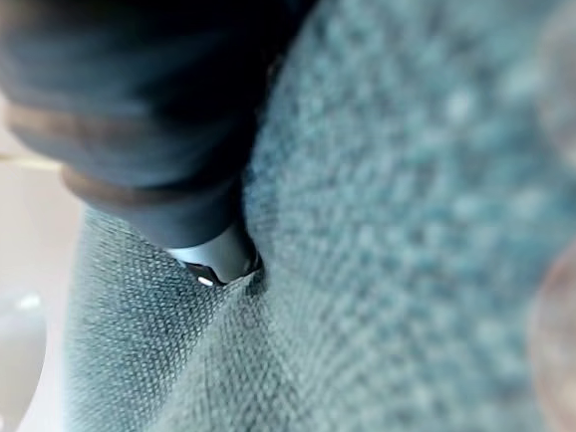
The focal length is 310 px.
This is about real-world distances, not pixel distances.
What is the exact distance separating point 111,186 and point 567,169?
8.2cm

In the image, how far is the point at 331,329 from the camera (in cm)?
7.0

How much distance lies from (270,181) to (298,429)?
62mm

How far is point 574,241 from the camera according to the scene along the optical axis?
4.1cm

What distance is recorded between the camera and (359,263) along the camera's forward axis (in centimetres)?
6.5

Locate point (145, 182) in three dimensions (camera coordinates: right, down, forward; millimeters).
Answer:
(-31, -7, 67)

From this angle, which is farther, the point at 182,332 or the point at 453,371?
the point at 182,332

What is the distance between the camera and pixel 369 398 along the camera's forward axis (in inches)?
2.53

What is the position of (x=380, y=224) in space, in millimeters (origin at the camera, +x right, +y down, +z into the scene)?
(17, 2, 61)

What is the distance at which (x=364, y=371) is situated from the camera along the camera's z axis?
0.064 meters

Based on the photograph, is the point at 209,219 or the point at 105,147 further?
the point at 209,219

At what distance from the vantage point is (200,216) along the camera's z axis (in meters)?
0.080

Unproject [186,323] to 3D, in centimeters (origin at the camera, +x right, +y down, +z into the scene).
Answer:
(-3.2, 3.4, 9.7)

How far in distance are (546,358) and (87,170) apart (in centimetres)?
8.5

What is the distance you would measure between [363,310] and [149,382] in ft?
0.251

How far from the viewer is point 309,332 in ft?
0.247

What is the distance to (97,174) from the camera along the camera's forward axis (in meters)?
0.068

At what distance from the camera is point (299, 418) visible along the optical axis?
0.077m

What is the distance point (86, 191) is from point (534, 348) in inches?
3.53

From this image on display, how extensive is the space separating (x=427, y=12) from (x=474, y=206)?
3.1cm
